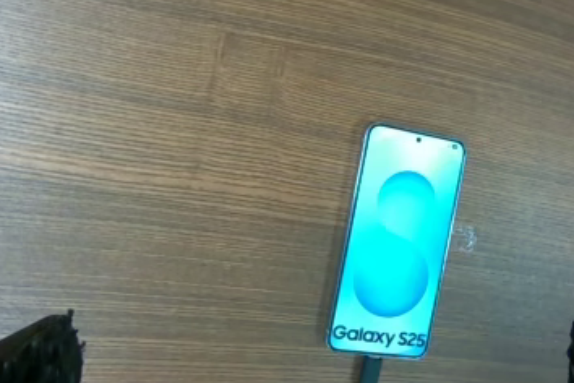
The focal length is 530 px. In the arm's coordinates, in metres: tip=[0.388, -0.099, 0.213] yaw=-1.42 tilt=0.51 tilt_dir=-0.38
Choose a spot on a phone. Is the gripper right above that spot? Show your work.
Phone: pixel (411, 161)
Where the gripper would land: (226, 209)
Gap right in the picture ~ 0.115 m
Gap up in the picture ~ 0.030 m
Picture right, in the arm's axes = (cos(yaw), sin(yaw)) = (cos(-1.42), sin(-1.42)) = (0.150, -0.989)
Picture up, in the arm's axes = (-sin(yaw), cos(yaw)) = (0.989, 0.150)
Move = gap right * picture right + gap up * picture up = 0.115 * (0.150, -0.989) + 0.030 * (0.989, 0.150) = (0.047, -0.109) m
Target = tip + move = (0.388, -0.099) + (0.047, -0.109) = (0.435, -0.208) m
Distance to move = sqrt(0.047**2 + (-0.109)**2) = 0.119 m
Lined up (within 0.02 m)? 0.119 >= 0.02, so no
